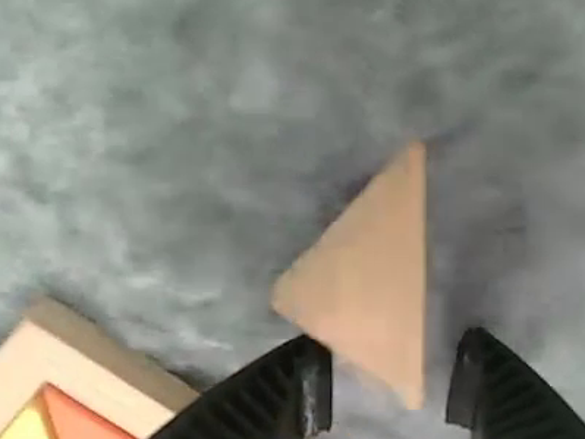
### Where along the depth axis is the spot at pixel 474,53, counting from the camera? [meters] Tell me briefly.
From the viewpoint of this photo, the spot at pixel 474,53 is 0.100 m away.

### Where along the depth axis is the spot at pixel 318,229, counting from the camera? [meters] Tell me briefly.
From the viewpoint of this photo, the spot at pixel 318,229 is 0.116 m away.

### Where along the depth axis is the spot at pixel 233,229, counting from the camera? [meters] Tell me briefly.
From the viewpoint of this photo, the spot at pixel 233,229 is 0.118 m away.

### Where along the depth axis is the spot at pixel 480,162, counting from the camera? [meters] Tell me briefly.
From the viewpoint of this photo, the spot at pixel 480,162 is 0.107 m away.

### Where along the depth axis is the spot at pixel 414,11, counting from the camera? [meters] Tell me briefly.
From the viewpoint of this photo, the spot at pixel 414,11 is 0.098 m away.

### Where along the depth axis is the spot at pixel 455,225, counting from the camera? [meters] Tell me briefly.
From the viewpoint of this photo, the spot at pixel 455,225 is 0.113 m away.

